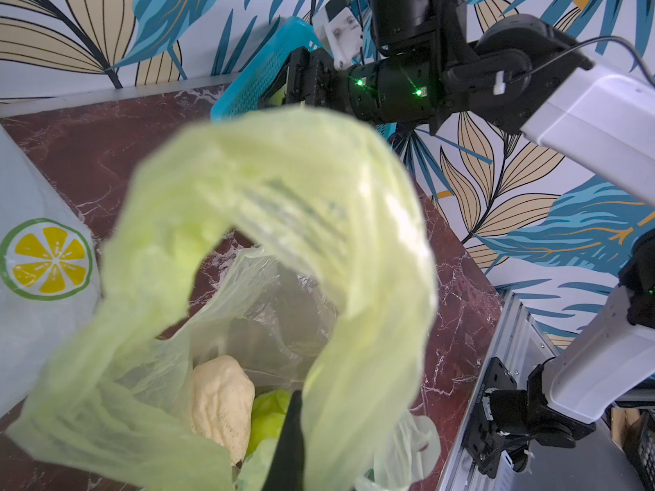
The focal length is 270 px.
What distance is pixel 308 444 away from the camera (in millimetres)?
70

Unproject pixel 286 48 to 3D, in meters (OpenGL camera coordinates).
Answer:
(-0.080, 0.349, -0.512)

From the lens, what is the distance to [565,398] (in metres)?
0.390

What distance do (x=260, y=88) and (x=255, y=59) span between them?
0.168 ft

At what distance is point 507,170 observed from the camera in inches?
25.10

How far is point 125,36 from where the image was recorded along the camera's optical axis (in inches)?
14.10

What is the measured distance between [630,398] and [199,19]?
2.646ft

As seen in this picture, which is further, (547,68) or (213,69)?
(213,69)

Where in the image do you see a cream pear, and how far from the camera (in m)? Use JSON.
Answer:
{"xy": [222, 408], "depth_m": 0.251}

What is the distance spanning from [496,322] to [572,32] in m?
0.530

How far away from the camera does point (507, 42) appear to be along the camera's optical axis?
21.7cm

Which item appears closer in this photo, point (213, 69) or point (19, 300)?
point (19, 300)

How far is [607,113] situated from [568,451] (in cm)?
69.4

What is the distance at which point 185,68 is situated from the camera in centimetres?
46.4

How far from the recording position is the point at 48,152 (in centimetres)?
30.7

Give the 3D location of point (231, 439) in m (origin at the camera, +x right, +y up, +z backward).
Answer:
(-0.090, -0.169, -0.250)

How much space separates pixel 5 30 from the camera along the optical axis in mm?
270

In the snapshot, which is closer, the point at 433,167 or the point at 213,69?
the point at 213,69
